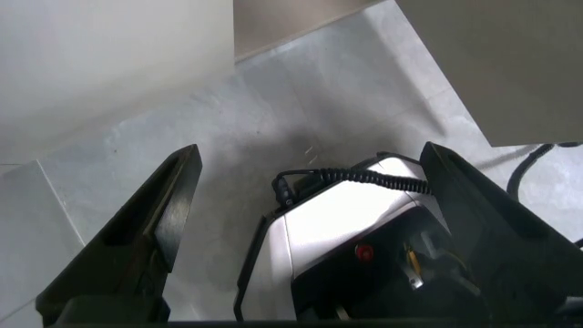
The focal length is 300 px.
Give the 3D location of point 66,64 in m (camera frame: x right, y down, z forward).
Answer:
(-0.216, -0.101, 0.285)

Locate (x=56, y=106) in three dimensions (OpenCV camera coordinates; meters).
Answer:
(-0.281, -0.075, 0.354)

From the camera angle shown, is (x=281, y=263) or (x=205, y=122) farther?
(x=205, y=122)

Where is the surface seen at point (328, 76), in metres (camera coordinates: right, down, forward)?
(0.091, -0.218, 0.703)

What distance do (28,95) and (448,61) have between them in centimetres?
66.6

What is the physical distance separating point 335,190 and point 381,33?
0.475 metres

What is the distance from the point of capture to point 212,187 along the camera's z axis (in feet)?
2.176

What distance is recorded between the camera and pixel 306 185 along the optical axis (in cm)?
48.3

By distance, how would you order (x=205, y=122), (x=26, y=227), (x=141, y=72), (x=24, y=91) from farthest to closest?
(x=205, y=122), (x=26, y=227), (x=141, y=72), (x=24, y=91)

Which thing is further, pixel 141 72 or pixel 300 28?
pixel 300 28

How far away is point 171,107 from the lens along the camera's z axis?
643 mm

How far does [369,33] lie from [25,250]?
0.804 meters

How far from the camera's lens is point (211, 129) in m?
0.659

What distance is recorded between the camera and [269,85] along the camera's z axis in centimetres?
68.0

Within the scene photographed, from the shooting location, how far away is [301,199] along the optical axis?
0.480m

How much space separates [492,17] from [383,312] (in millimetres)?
515

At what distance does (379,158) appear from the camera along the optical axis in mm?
486

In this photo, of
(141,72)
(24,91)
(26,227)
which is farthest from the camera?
(26,227)

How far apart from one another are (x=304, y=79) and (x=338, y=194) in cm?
34.3

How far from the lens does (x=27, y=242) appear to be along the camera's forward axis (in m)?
0.478

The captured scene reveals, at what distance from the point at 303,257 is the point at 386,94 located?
47.2 centimetres

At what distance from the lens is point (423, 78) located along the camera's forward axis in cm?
74.5

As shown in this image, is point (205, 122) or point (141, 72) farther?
point (205, 122)
